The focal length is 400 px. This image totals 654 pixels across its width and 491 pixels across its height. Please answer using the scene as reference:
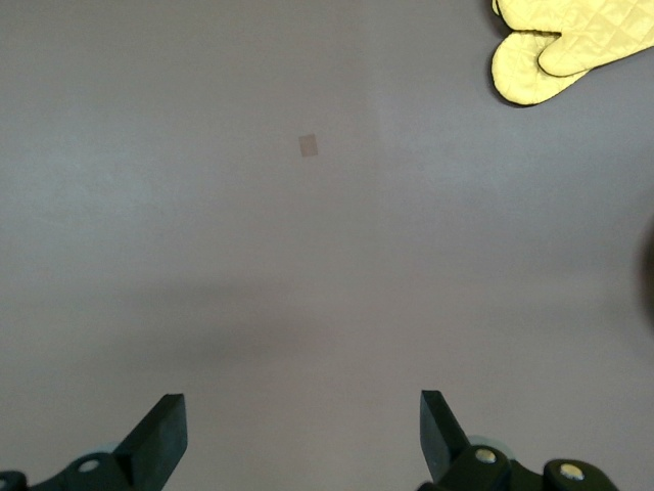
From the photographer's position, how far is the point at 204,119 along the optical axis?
55.8 centimetres

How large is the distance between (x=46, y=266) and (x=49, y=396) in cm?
20.6

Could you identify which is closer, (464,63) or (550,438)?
(464,63)

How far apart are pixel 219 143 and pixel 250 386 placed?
1.187ft

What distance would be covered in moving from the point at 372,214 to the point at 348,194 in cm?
4.3

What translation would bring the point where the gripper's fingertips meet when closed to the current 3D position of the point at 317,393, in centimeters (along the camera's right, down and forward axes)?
(-0.9, 15.5, 43.5)

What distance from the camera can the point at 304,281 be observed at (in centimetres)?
57.9

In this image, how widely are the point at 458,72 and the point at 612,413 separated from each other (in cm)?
55.1

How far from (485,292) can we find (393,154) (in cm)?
23.8

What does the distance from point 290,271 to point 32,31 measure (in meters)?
0.494

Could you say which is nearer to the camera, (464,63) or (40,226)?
(464,63)

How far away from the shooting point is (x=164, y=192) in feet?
1.876

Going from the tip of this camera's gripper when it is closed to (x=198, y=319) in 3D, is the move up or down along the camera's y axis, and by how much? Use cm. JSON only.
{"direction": "down", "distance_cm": 4.2}

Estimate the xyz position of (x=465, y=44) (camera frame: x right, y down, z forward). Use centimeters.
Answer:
(18.5, -28.0, 53.6)

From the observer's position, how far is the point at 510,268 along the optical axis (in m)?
0.569

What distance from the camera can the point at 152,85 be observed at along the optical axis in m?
0.555

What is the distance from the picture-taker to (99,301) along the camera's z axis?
594 millimetres

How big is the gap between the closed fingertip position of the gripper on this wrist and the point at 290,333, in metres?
0.432

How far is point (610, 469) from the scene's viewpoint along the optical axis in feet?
1.964

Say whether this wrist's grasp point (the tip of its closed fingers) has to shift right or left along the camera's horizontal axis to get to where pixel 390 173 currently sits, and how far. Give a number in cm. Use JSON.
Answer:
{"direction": "right", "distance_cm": 9.6}

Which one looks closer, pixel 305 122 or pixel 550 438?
pixel 305 122

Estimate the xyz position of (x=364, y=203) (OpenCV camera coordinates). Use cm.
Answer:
(4.8, -6.7, 56.4)

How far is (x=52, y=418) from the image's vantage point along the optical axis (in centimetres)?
61.8

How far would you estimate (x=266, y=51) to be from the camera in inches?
21.48

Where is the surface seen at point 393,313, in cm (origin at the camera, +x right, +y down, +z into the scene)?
(9.3, 9.3, 58.1)
